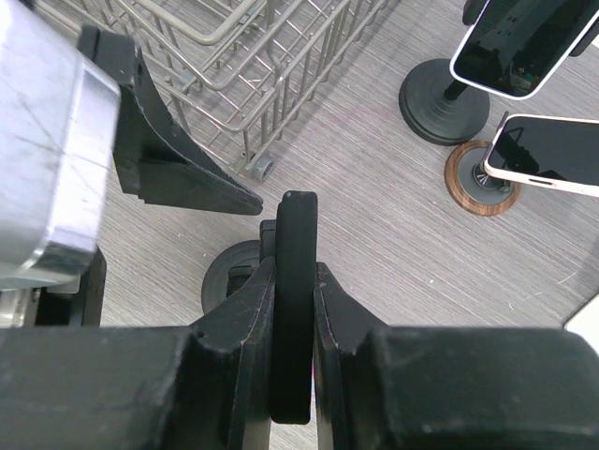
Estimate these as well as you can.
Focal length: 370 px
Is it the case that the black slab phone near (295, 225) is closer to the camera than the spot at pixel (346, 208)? yes
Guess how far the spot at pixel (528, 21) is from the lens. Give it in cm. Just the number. 26.4
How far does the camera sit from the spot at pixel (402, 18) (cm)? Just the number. 47.3
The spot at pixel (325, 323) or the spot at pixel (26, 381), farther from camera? spot at pixel (325, 323)
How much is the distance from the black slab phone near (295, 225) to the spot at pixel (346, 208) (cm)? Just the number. 30.3
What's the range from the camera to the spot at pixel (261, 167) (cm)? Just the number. 37.2
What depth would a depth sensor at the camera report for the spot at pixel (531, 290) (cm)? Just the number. 41.5
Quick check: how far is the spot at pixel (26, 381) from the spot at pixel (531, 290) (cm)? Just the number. 48.3
